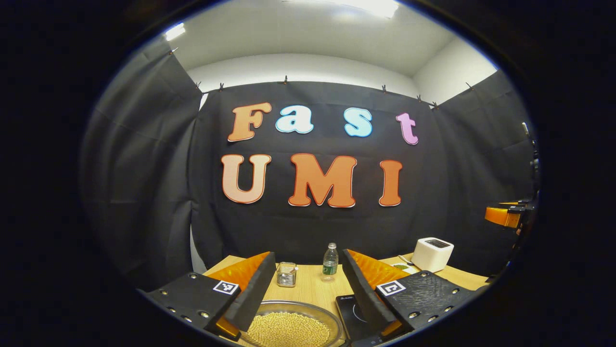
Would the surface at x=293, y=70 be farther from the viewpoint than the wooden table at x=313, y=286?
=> yes
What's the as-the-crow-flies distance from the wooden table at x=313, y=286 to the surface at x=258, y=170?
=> The distance is about 727 mm.
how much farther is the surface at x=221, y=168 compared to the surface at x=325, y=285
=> Around 355 mm deeper.
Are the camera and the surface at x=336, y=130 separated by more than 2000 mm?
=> no
